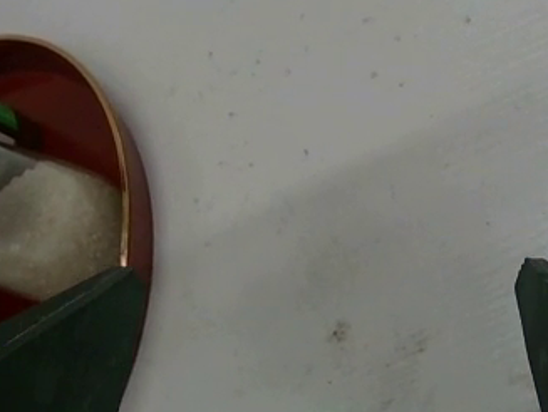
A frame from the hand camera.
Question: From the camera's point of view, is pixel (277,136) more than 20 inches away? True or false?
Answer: False

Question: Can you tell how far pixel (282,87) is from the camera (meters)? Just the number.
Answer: 0.304

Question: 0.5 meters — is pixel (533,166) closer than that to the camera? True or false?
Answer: True

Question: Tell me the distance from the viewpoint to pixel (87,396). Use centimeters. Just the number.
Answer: 12.3

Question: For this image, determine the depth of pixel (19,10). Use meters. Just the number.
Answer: 0.440

